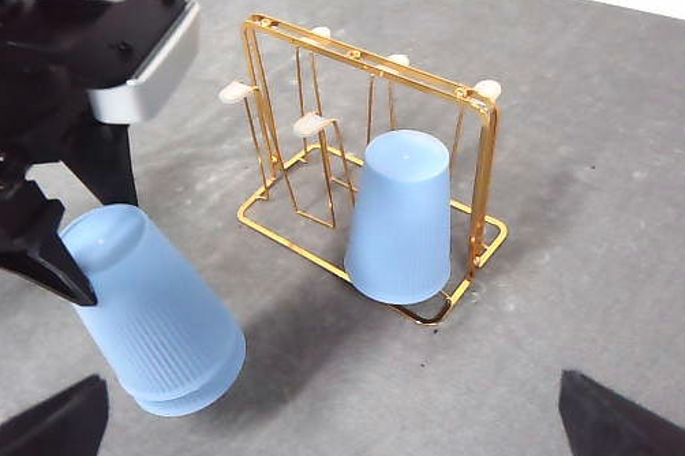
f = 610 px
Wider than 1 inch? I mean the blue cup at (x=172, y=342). Yes.
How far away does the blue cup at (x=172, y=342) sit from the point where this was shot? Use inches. 14.2
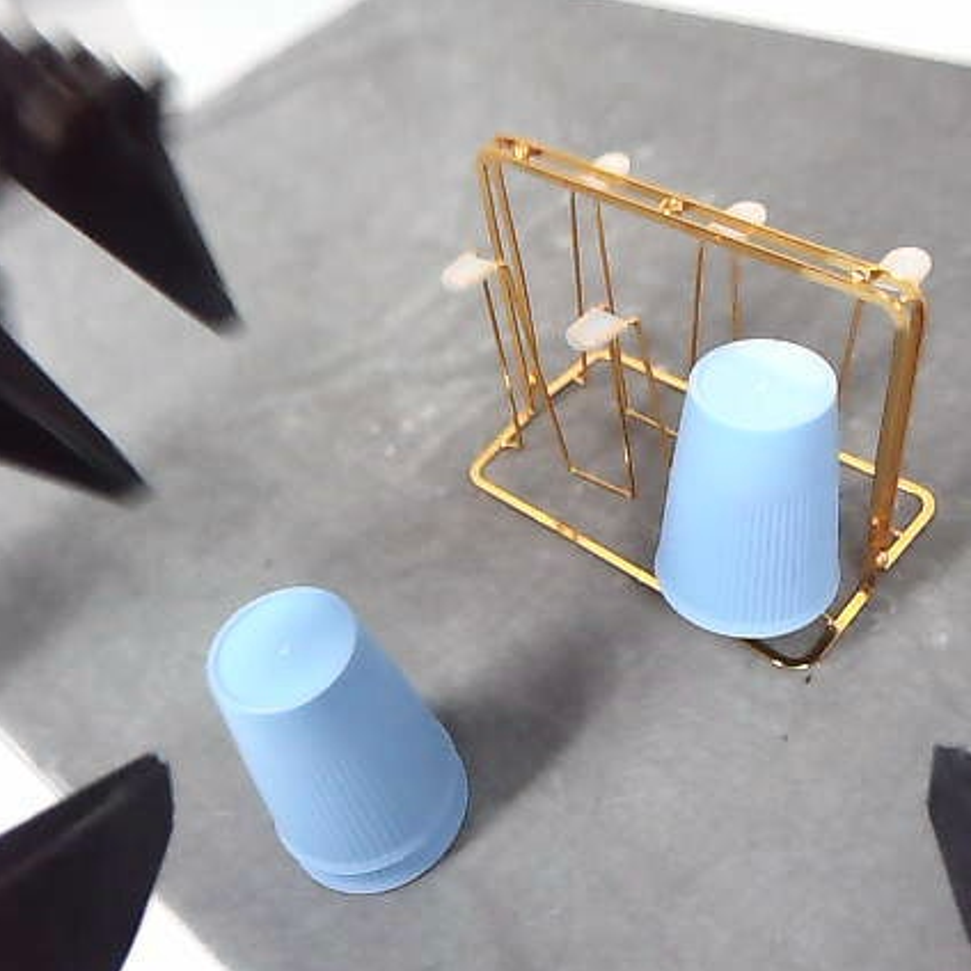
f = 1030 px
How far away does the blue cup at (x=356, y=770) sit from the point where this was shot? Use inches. 15.3
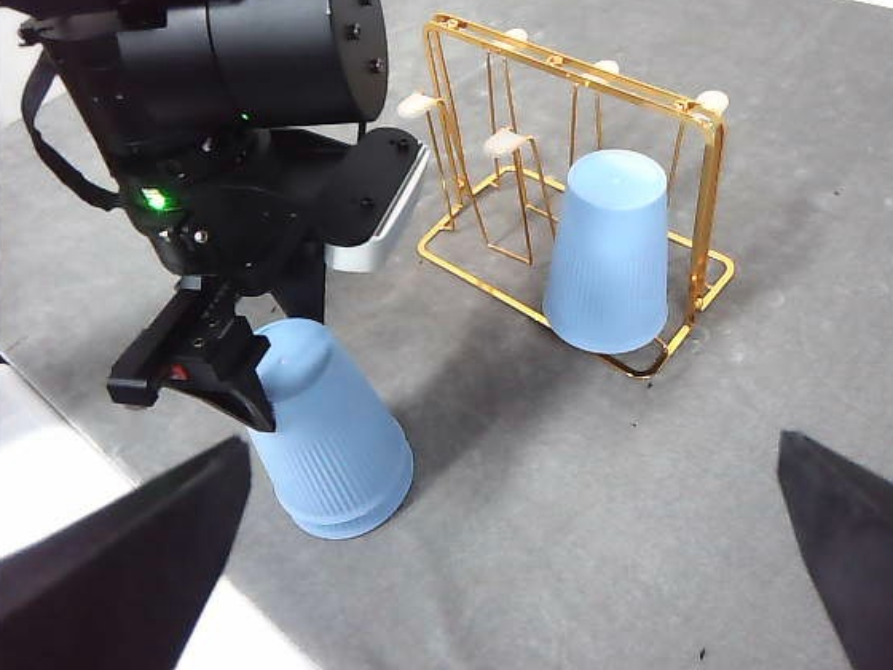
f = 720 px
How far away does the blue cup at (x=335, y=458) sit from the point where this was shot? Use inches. 15.3
